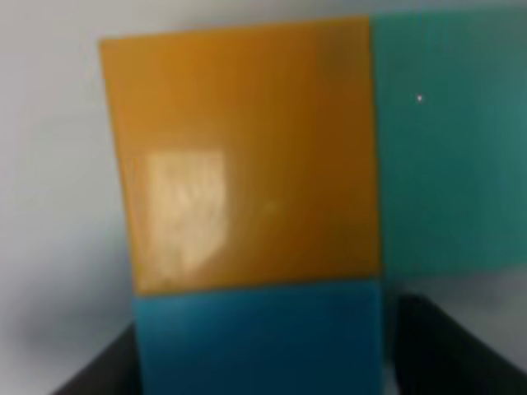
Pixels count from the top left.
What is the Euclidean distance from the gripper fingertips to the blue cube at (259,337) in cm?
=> 2.8 centimetres.
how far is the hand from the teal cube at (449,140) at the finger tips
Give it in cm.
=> 5.8 centimetres.
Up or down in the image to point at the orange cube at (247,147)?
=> Up.
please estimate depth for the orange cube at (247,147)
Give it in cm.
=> 8.6 centimetres.
